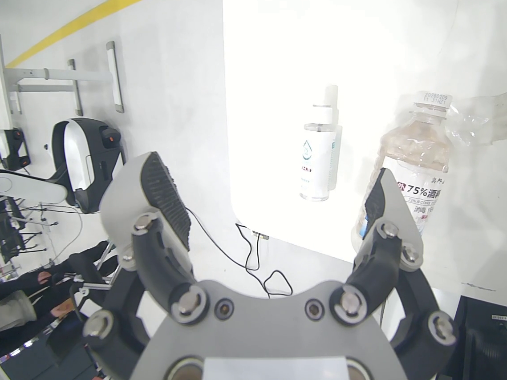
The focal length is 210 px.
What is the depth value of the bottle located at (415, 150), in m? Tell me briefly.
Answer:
Measured from the camera, the bottle located at (415, 150) is 0.189 m away.
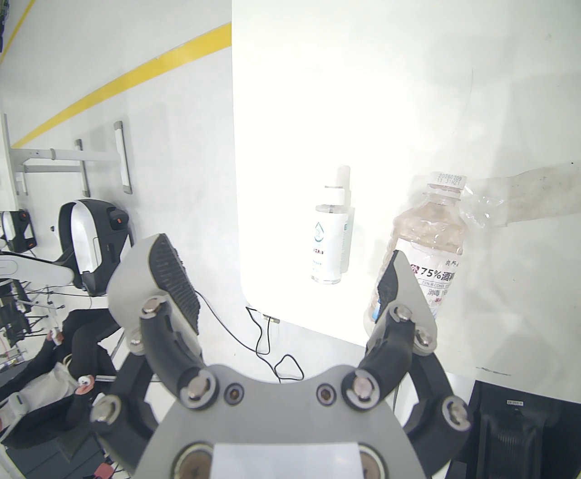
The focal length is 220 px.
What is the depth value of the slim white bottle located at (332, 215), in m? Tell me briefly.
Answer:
Measured from the camera, the slim white bottle located at (332, 215) is 0.245 m away.
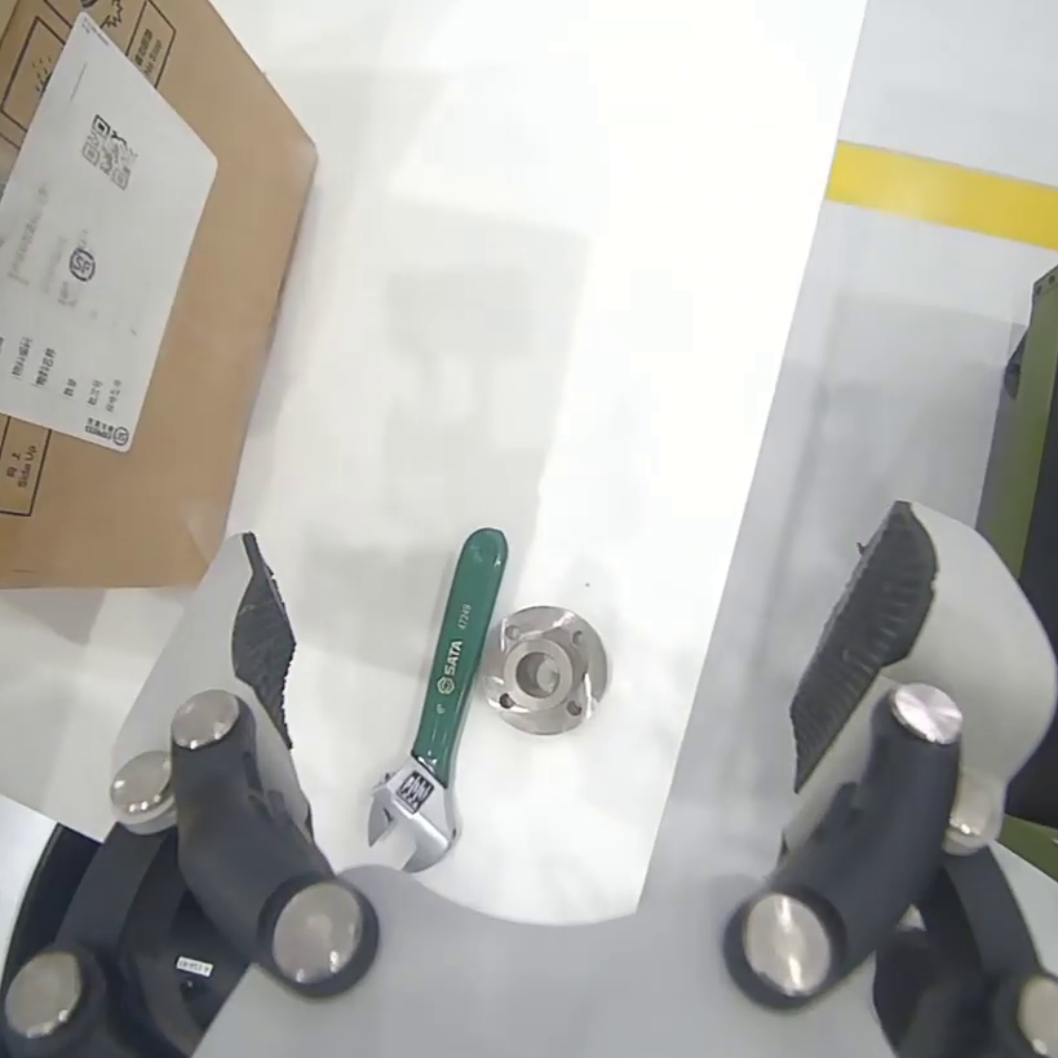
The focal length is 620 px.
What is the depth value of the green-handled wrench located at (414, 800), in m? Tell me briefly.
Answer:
Measured from the camera, the green-handled wrench located at (414, 800) is 0.275 m away.
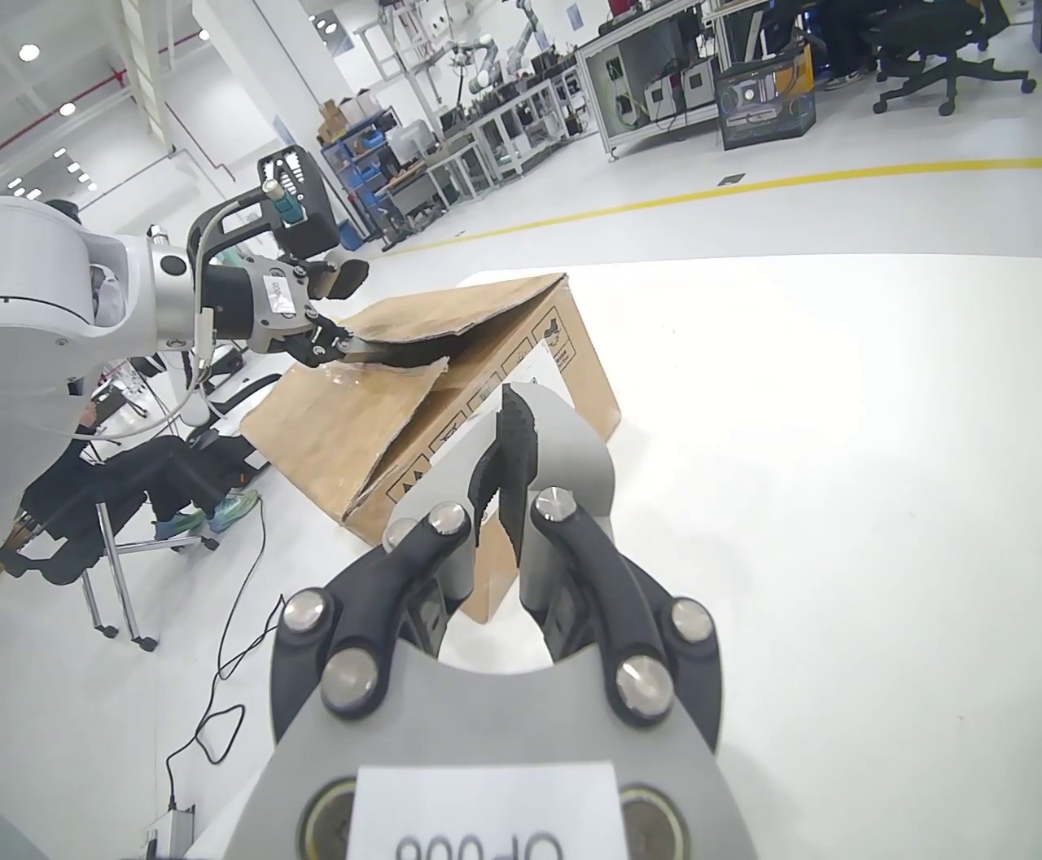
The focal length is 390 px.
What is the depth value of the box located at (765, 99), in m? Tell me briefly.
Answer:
Measured from the camera, the box located at (765, 99) is 2.084 m away.
